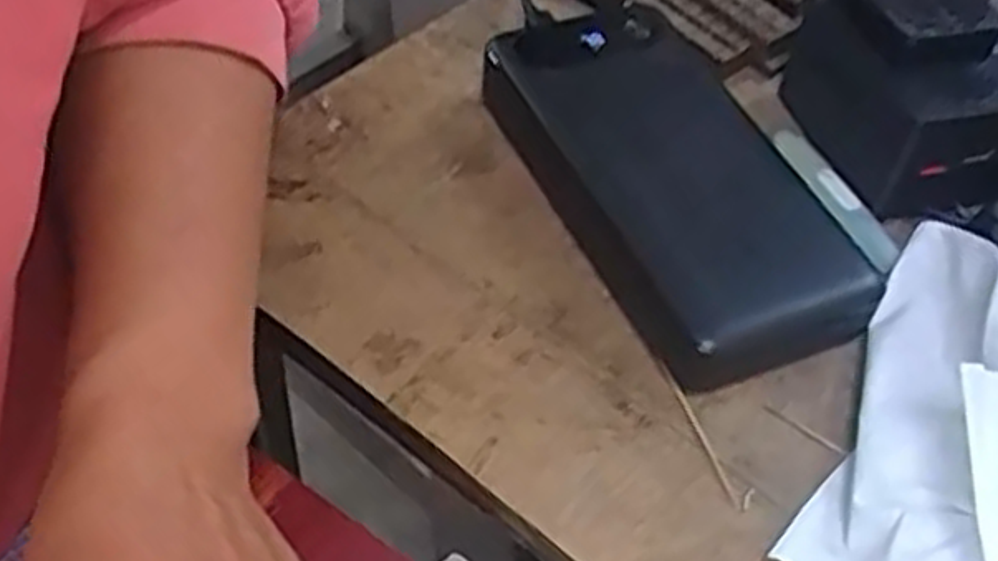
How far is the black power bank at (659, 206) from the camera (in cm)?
37.2
